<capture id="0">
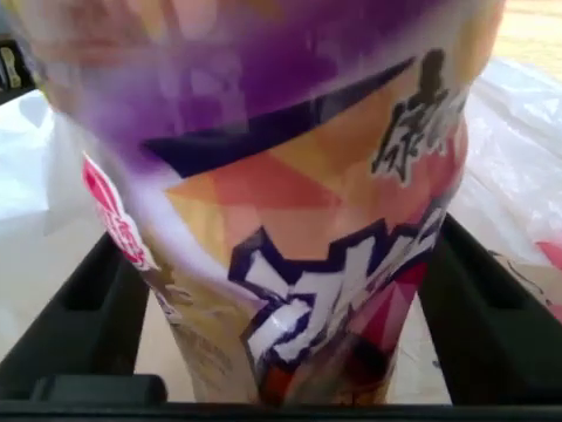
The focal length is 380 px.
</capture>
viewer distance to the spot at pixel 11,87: 49.3 cm
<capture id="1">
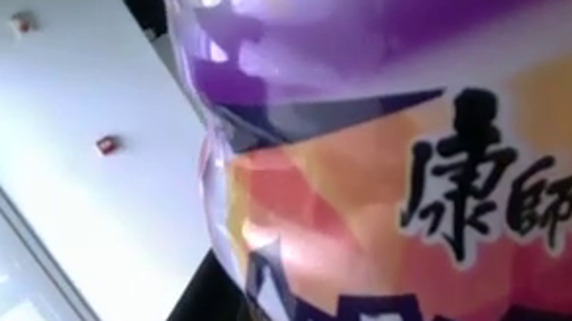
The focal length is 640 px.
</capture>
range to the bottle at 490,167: 5.7 cm
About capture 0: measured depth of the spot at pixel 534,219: 18.1 cm
